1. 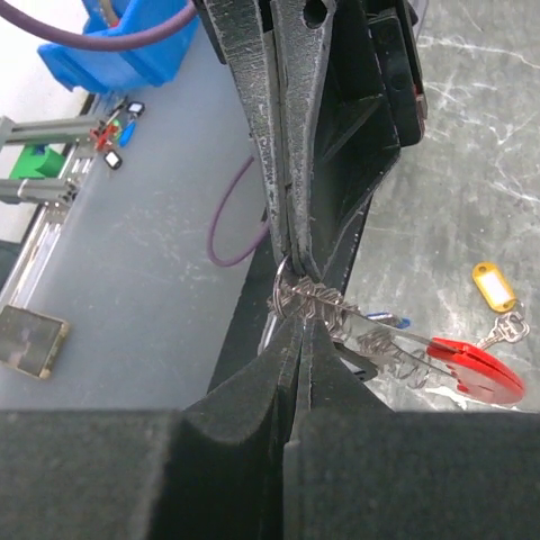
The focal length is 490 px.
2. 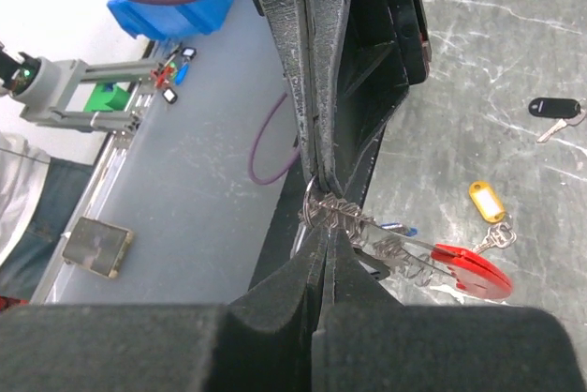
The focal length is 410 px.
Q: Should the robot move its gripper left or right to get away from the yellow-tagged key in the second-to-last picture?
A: left
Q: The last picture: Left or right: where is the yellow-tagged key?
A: right
